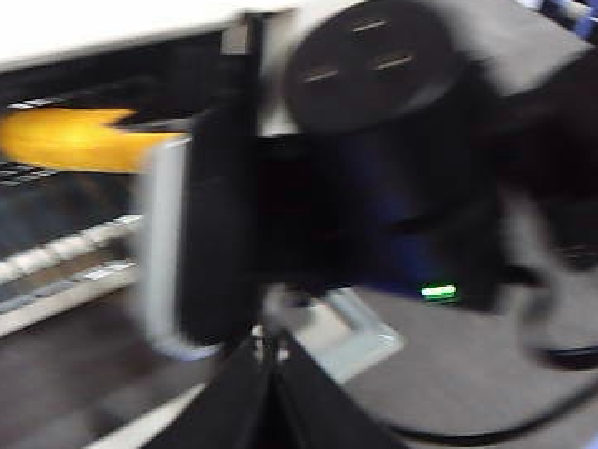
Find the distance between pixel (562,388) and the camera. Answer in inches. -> about 21.8 in
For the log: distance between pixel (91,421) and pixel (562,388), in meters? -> about 0.329 m
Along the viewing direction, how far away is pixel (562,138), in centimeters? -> about 24.7 cm
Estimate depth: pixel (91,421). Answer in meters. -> about 0.441 m
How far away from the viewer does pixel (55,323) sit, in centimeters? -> about 48.4 cm
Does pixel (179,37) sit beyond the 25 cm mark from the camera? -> yes
